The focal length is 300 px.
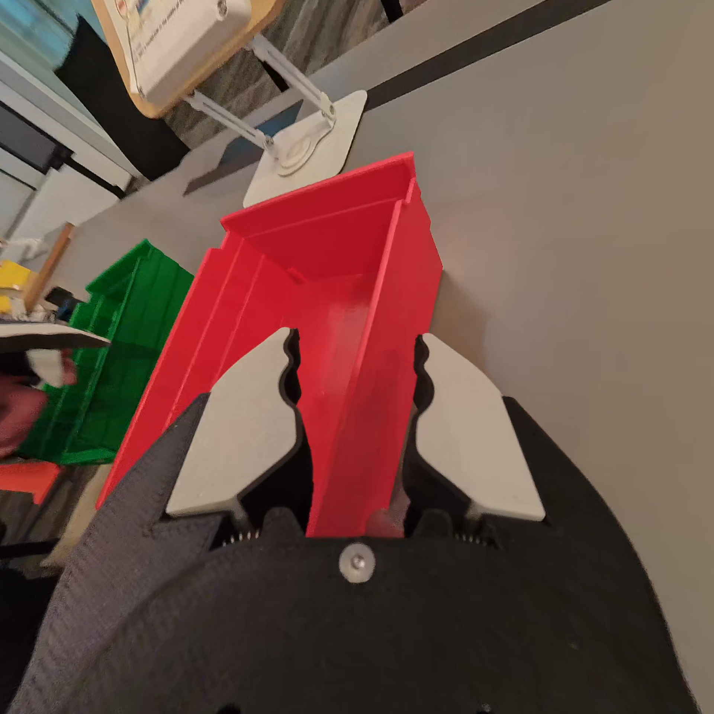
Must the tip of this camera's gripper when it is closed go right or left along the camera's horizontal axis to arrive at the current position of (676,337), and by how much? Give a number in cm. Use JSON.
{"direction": "right", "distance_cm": 17.5}

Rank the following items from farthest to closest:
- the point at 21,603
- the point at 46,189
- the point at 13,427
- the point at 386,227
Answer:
the point at 46,189 → the point at 21,603 → the point at 13,427 → the point at 386,227

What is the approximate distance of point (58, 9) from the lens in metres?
3.716

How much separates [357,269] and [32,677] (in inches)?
11.69

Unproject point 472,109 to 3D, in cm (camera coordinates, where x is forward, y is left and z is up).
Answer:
(30.8, -11.9, 25.4)

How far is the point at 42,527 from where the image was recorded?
217.3 cm

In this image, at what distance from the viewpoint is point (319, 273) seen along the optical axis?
33.0 cm

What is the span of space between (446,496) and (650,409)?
167 mm

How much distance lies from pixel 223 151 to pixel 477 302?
74.9 centimetres

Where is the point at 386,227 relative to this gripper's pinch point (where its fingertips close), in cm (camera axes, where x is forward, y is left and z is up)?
(9.4, -2.3, 9.2)

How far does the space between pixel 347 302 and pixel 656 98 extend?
273 mm

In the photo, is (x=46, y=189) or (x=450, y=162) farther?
(x=46, y=189)

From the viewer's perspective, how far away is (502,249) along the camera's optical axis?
0.782 feet

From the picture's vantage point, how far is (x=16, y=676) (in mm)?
248

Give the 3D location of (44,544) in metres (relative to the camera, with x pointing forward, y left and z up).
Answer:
(0.675, 0.704, -0.422)

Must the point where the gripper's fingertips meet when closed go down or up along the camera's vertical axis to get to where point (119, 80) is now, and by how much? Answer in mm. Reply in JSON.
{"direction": "up", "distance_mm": 952}

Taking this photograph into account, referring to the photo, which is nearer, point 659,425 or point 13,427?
point 659,425

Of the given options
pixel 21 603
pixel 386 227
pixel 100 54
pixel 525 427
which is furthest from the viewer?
pixel 100 54

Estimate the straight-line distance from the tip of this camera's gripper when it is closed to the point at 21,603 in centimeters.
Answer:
46.8

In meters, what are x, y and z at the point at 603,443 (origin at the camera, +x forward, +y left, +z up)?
(0.166, -0.137, -0.048)

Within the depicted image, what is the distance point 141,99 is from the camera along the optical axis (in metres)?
0.419

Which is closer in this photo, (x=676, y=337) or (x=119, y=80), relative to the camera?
(x=676, y=337)

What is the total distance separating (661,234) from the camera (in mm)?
184

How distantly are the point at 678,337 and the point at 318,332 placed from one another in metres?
0.265

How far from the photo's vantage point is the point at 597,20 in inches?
10.29

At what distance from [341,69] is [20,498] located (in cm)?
396.8

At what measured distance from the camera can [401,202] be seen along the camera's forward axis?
172mm
